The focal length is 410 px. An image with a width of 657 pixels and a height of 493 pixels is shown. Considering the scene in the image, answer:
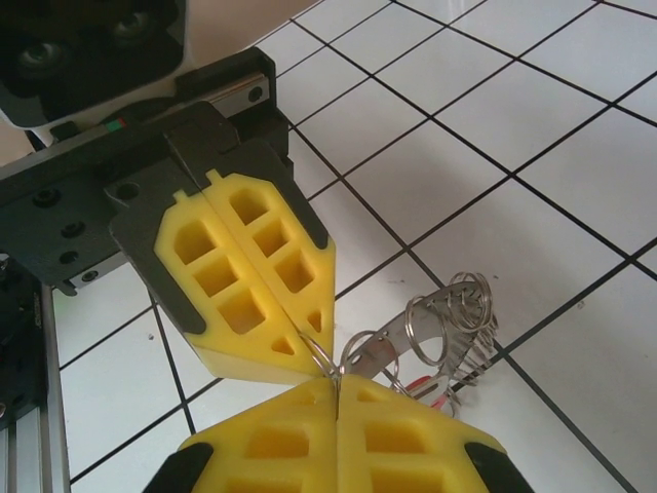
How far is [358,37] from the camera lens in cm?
47.8

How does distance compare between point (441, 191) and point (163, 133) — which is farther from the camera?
point (441, 191)

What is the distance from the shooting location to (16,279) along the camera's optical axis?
16.21 inches

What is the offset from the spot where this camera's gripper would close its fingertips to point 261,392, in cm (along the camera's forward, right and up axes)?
(18.8, -4.9, -6.4)

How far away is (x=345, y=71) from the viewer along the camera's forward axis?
450 millimetres

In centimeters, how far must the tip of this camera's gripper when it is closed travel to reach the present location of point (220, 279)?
4.8

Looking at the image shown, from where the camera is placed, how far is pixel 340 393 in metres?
0.08

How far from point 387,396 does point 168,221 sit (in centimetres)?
7.4

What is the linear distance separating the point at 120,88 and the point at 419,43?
0.40 metres

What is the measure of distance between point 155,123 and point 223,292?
0.06 metres

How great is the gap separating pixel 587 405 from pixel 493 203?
0.15 meters

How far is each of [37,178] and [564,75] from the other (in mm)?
393

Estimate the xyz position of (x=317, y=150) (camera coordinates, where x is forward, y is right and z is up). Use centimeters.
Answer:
(39.5, -1.0, 9.8)

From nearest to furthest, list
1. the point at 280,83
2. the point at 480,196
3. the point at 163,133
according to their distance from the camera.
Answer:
the point at 163,133 < the point at 480,196 < the point at 280,83

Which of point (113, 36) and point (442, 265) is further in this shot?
point (442, 265)

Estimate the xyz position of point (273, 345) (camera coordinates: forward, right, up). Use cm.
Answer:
(11.0, -1.5, -2.6)

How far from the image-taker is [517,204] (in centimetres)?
29.6

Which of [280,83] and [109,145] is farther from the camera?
[280,83]

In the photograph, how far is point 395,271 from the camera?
299 millimetres

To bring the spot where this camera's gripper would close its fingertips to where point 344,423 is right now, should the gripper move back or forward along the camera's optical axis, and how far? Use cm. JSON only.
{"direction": "back", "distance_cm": 2.4}

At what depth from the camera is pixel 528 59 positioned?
372mm

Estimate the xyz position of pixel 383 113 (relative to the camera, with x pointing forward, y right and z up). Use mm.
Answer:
(394, 54, 133)

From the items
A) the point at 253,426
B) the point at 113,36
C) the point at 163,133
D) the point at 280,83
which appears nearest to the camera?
the point at 253,426

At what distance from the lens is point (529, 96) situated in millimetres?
348

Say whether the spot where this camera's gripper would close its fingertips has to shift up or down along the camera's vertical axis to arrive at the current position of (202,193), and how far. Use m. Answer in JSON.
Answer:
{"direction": "up", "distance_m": 0.051}

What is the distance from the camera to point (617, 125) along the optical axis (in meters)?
0.30

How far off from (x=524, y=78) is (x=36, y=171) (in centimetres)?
38.2
